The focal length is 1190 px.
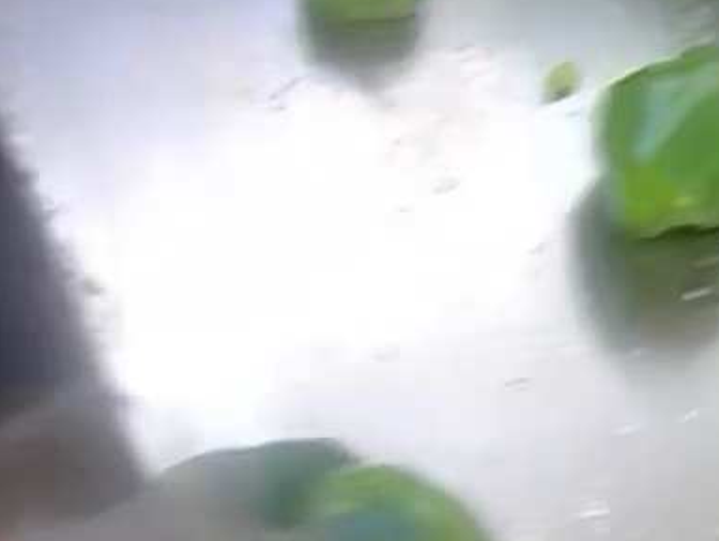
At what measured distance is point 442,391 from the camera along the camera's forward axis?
0.64 meters

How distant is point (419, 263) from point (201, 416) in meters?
0.16

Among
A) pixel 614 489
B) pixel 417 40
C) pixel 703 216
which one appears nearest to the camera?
pixel 614 489

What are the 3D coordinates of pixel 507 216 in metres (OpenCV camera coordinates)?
(0.087, -0.031, 0.709)

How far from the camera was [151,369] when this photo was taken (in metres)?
0.64

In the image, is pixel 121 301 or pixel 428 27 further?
pixel 428 27

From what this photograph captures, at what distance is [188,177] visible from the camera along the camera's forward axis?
0.72 m

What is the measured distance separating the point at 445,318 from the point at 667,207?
13.4 cm

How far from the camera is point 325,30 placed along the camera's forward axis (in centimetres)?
79.4

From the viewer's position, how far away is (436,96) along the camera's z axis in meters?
0.76

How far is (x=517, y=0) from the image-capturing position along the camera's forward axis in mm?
827

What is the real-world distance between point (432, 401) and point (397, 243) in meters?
0.11

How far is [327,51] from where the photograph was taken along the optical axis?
31.02 inches

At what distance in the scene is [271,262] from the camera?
69.2 centimetres

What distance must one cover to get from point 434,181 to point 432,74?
0.289ft

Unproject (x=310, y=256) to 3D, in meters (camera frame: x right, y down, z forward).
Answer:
(-0.029, -0.008, 0.694)

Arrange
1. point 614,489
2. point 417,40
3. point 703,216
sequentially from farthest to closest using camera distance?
1. point 417,40
2. point 703,216
3. point 614,489

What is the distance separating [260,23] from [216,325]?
24.5 cm

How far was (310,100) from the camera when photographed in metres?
0.75

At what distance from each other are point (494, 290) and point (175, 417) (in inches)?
7.59

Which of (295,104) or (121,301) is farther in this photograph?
(295,104)

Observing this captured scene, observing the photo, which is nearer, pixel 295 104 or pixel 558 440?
pixel 558 440

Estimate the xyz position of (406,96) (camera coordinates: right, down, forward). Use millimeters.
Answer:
(29, -109, 758)
